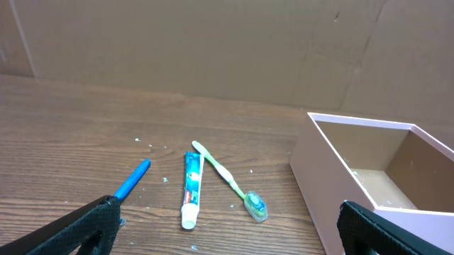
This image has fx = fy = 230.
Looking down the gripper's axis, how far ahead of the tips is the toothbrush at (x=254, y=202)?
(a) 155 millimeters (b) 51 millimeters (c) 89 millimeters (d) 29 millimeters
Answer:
a
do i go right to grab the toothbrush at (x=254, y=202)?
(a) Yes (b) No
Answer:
a
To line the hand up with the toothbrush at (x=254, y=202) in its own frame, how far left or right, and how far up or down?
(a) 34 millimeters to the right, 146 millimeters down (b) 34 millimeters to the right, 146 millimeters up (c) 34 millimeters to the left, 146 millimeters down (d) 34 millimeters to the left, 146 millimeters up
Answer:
a
